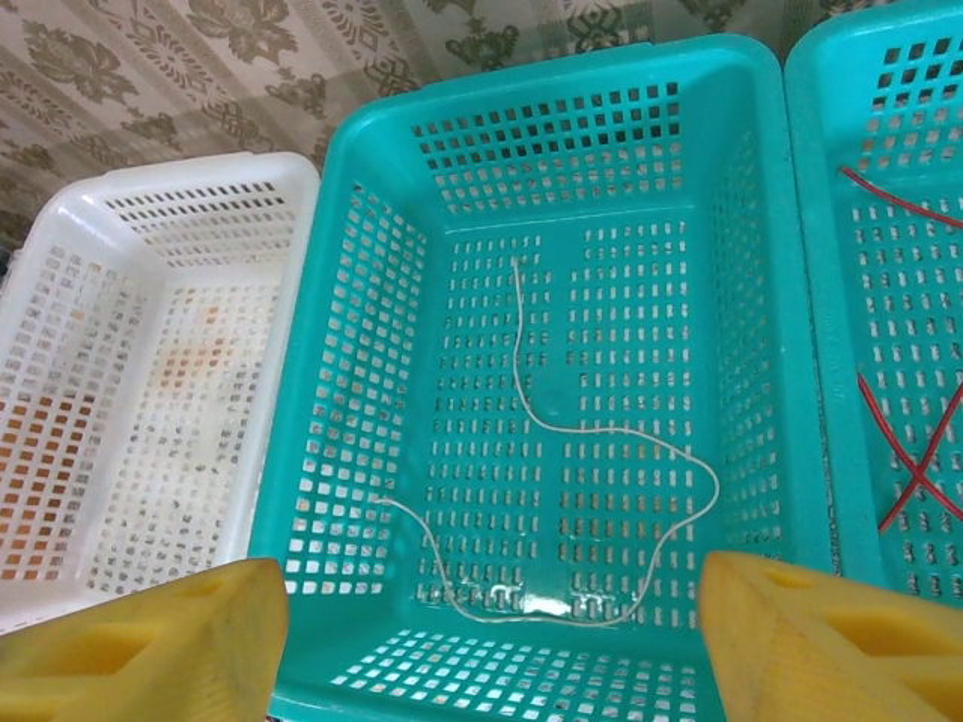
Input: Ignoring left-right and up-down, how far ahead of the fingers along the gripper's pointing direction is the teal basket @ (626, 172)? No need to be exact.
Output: 13 inches.
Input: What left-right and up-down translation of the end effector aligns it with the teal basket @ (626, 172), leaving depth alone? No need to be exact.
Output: Right: 4 inches; up: 1 inch.
